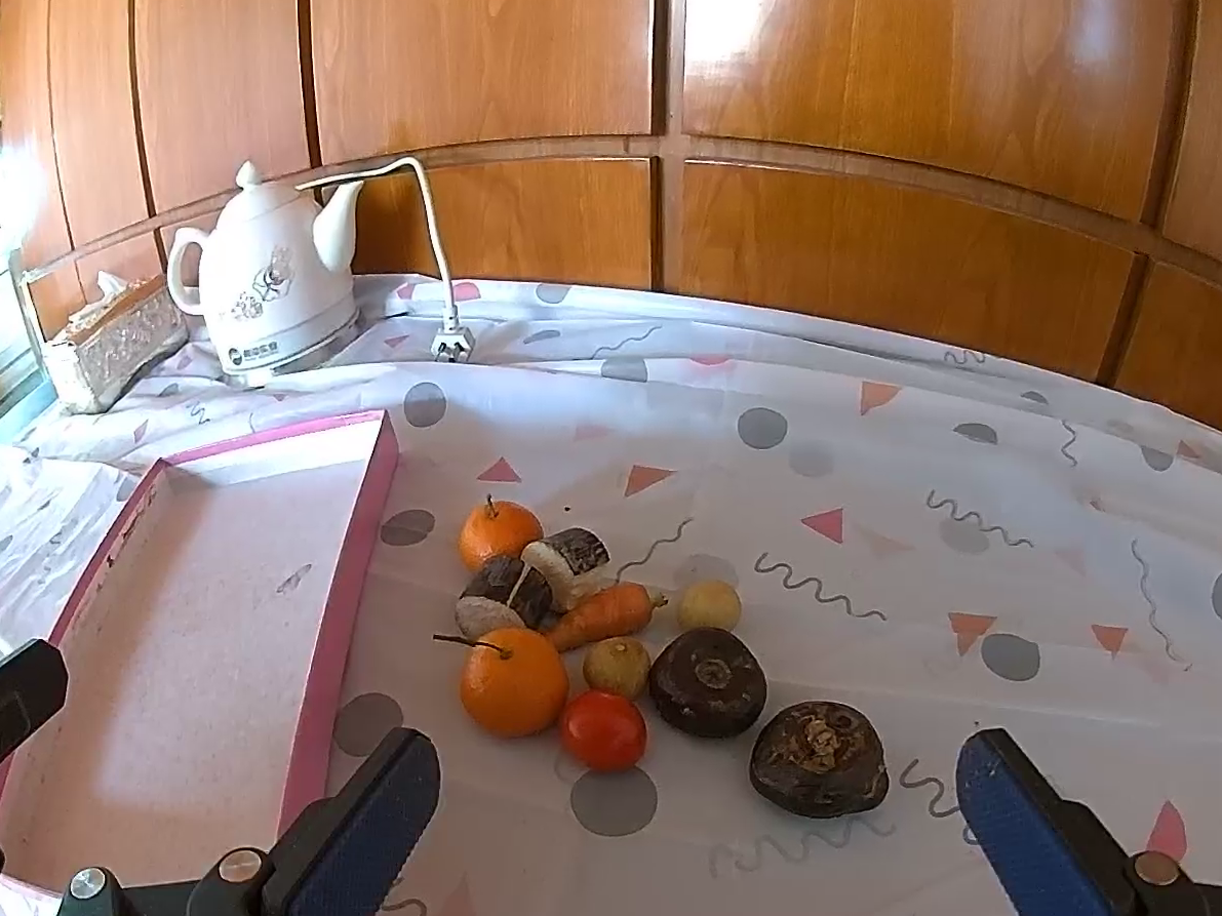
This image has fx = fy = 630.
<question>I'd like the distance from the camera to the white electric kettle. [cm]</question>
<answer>~40.3 cm.</answer>
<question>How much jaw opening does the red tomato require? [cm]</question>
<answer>~3.1 cm.</answer>
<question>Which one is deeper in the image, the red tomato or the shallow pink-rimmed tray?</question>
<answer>The shallow pink-rimmed tray.</answer>
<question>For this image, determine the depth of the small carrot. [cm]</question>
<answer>~26.1 cm.</answer>
